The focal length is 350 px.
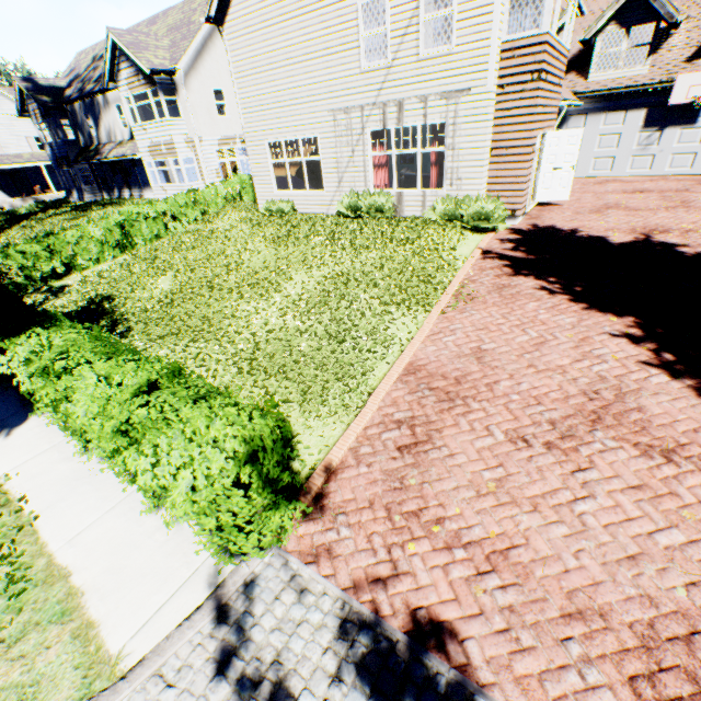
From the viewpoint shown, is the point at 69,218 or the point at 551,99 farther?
the point at 69,218

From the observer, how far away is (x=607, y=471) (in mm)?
4344

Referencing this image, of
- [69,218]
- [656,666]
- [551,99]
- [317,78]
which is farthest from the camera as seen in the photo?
[69,218]

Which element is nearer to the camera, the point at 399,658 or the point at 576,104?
the point at 399,658

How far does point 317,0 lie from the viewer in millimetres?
11055

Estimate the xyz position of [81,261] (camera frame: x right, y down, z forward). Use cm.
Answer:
(-1056, -351, 1377)

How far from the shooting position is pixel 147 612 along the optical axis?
362 centimetres

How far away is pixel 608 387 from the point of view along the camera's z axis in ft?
17.7

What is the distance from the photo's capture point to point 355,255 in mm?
10828

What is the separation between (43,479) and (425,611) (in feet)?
18.8

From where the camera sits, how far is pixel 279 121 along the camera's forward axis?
13805 millimetres

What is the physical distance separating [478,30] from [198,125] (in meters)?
18.5

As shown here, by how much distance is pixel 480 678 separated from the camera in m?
3.05

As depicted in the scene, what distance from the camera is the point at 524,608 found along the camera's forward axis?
3391 millimetres

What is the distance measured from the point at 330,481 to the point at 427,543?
1.49m

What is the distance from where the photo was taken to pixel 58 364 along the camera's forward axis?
483cm

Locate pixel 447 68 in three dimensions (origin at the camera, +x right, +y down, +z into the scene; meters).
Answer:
(2.77, -8.07, 10.02)

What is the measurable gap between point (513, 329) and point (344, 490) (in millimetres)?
4566

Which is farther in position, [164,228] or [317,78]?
[164,228]

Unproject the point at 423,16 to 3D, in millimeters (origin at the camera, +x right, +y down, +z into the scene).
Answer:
(2025, -9270, 9742)

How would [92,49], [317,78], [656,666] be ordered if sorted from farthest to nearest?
[92,49] > [317,78] > [656,666]

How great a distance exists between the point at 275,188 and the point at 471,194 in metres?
8.70

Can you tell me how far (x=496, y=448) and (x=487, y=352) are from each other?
2.16m
